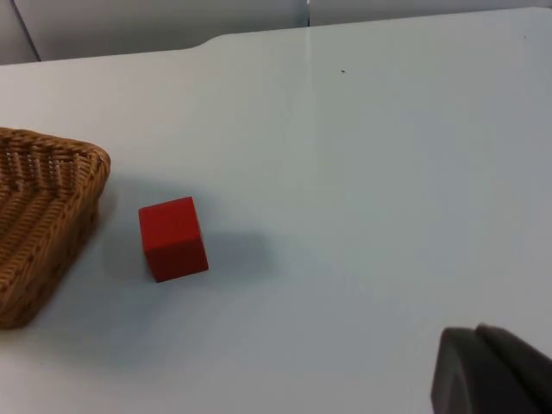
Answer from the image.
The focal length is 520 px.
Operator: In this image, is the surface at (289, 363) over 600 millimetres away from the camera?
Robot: no
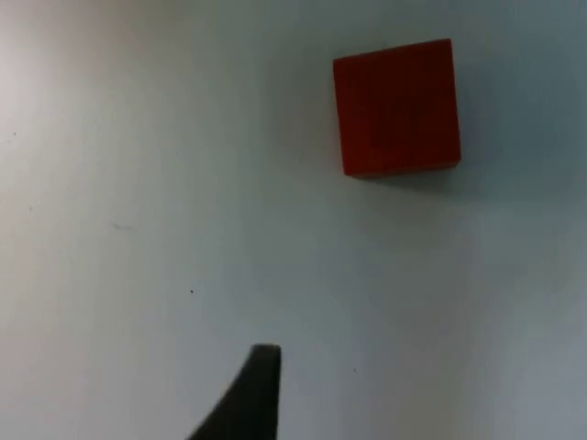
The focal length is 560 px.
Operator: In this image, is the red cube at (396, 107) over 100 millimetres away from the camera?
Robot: yes
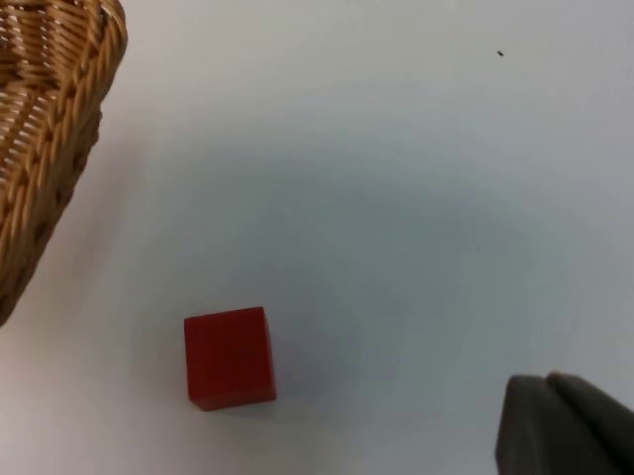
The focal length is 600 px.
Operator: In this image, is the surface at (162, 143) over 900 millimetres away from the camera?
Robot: no
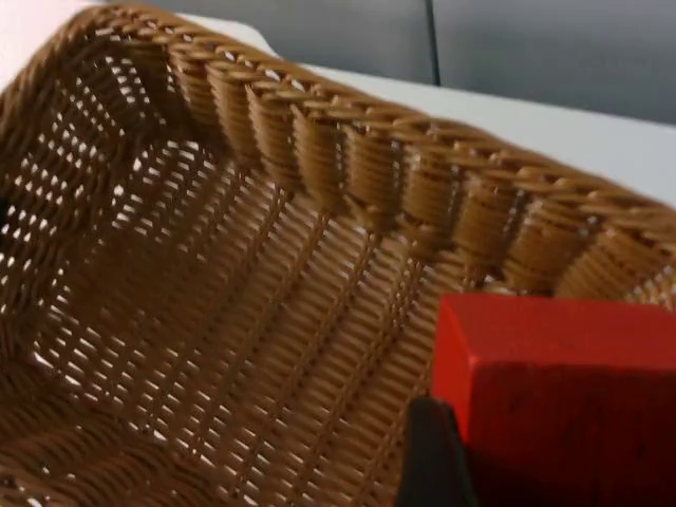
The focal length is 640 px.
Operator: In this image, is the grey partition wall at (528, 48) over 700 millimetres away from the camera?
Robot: no
